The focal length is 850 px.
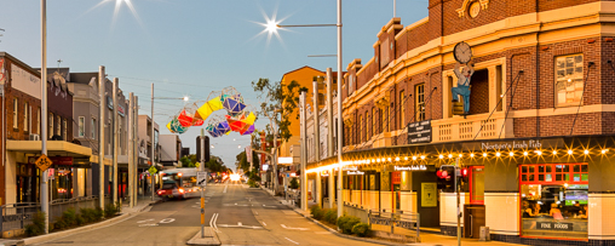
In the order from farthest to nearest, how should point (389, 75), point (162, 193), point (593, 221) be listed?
1. point (162, 193)
2. point (389, 75)
3. point (593, 221)

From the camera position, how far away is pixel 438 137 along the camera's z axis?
34.2 m

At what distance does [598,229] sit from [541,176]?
279 centimetres

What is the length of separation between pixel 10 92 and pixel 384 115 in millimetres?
20355

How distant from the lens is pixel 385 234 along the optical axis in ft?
112

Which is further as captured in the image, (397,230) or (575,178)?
(397,230)

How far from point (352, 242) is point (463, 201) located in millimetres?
5092

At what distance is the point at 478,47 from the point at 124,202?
1681 inches

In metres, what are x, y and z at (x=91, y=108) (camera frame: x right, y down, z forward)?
(-16.55, -1.09, 63.41)

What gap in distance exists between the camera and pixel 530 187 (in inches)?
1225

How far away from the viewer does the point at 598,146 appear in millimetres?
28562

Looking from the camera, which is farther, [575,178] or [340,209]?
[340,209]

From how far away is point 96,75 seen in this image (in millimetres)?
70485

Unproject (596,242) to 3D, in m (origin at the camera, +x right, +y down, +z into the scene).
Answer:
(9.30, 3.87, 28.96)

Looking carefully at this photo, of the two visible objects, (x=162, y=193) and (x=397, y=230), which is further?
(x=162, y=193)

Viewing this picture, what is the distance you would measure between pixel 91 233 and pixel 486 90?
54.5 feet

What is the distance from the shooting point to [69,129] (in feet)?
183

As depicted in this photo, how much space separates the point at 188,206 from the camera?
6461cm

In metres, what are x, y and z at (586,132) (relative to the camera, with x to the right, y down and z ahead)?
(9.13, 0.29, 29.17)

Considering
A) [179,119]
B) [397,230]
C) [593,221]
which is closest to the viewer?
[593,221]

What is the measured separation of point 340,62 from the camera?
124 feet

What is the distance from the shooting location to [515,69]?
3120 centimetres

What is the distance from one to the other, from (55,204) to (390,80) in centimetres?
1869
